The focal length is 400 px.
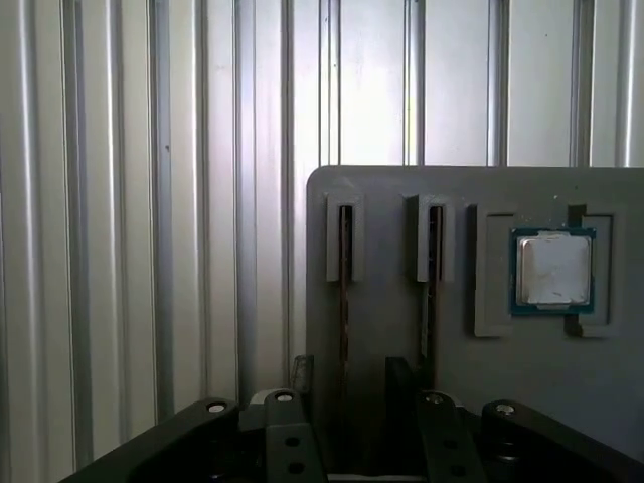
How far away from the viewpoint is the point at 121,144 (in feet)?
0.608

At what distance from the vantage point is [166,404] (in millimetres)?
191

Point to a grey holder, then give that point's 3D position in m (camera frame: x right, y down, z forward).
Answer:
(392, 201), at (0.031, -0.020, 0.176)

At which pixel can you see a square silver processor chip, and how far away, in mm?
[552, 270], 167 mm

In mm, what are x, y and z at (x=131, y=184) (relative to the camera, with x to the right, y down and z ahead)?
(-90, -29, 186)

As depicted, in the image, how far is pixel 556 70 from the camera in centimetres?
18.3

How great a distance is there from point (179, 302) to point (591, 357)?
0.634 feet

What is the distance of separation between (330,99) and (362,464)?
0.170m

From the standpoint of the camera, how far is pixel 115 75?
184 mm

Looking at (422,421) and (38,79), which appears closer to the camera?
(422,421)

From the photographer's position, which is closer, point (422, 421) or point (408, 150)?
point (422, 421)

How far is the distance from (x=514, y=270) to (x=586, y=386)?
0.225ft

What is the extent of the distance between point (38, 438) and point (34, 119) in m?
0.153

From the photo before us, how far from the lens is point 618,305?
171 millimetres

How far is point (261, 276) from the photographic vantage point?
0.615 ft

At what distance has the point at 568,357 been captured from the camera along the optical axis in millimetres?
181

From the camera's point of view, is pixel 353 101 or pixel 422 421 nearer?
pixel 422 421

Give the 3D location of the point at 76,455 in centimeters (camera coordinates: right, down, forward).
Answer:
(-12.0, 10.2, 19.2)

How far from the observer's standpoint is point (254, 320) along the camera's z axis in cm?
18.9
